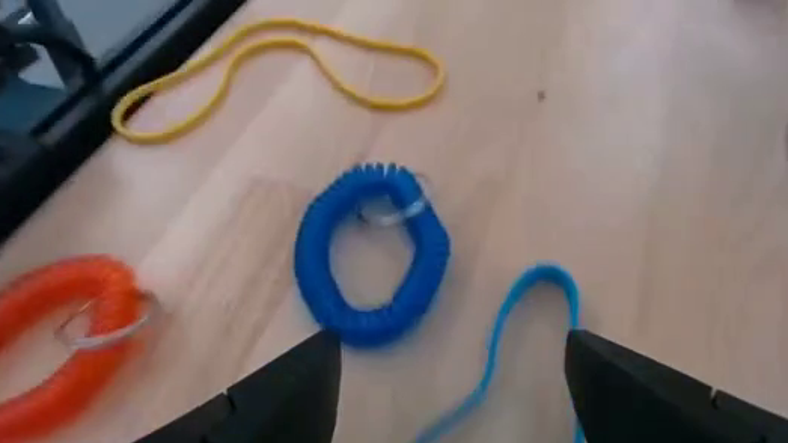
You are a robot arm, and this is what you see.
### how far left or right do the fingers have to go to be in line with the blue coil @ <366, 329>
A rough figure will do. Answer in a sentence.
With respect to the gripper tips, the lateral displacement of the blue coil @ <366, 329> is 0.02m to the left.

